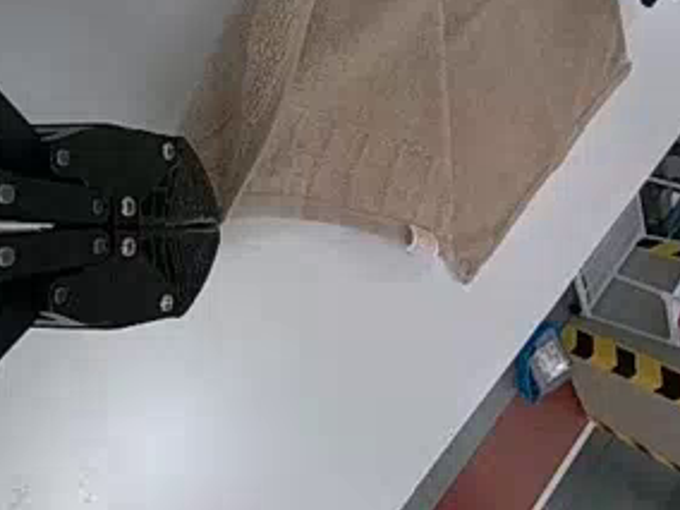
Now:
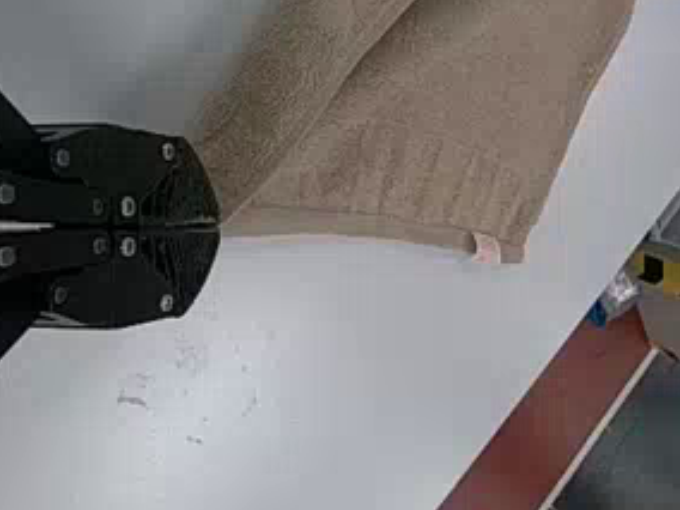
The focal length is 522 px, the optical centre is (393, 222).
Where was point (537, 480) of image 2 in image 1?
out of view
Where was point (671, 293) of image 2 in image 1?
[602, 368]
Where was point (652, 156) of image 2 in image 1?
[530, 268]
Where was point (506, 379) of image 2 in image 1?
[386, 486]
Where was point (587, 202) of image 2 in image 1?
[466, 313]
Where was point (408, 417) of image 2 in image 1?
out of view
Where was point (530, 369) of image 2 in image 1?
[412, 475]
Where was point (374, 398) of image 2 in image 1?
out of view
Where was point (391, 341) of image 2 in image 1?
[258, 457]
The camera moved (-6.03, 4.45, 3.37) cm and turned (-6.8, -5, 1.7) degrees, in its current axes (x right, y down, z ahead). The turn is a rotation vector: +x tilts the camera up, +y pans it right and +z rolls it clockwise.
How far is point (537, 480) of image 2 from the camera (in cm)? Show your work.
Same point in image 1: out of view, so can't triangulate
Depth by eye ≈ 253.0 cm
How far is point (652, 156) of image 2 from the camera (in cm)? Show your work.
Same point in image 1: (530, 268)
Lens distortion: small
With the camera's turn undone = (530, 268) rotated by (6.8, 5, -1.7) degrees = (580, 201)
Parallax in x = 580 - 652 = -72 px
Pixels from centre = 580 - 393 = 187 px
Depth = (focal length × move right - pixels from centre × move ahead) / parallax = (522 × (-6.03) - 187 × 3.37) / (-72) = (-3147.66 - 630.19) / (-72) = -3777.85 / (-72) = 52.5 cm
